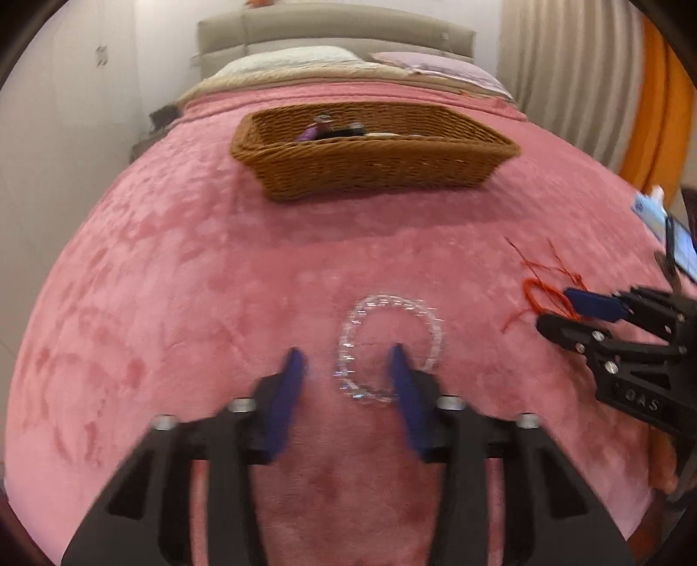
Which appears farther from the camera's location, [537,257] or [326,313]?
[537,257]

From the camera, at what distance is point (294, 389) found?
3.86 inches

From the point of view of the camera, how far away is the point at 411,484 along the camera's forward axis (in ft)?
0.277

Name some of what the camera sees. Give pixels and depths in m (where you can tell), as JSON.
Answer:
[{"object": "clear bead bracelet", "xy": [390, 346]}, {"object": "brown wicker basket", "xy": [374, 167], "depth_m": 0.210}, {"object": "pink blanket", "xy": [196, 270], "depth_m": 0.162}]

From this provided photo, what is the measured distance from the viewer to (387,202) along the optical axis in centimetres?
22.3

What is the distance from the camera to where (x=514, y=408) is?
104 mm

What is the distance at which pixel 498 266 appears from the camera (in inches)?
6.81

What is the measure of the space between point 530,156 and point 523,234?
0.380 metres

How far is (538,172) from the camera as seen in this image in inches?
13.35

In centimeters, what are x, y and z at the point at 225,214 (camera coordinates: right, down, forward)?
(-10.7, -6.4, 20.8)

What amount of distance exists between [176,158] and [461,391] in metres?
0.494

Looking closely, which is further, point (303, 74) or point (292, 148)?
point (303, 74)

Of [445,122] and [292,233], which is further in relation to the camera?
[445,122]

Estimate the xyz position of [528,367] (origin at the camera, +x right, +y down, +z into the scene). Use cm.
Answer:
(9.9, 4.4, 11.9)

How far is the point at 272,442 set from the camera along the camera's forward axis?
68 mm

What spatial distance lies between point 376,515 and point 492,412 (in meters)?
0.071

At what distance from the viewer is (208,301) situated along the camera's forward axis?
145mm

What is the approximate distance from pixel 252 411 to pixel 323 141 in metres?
0.178
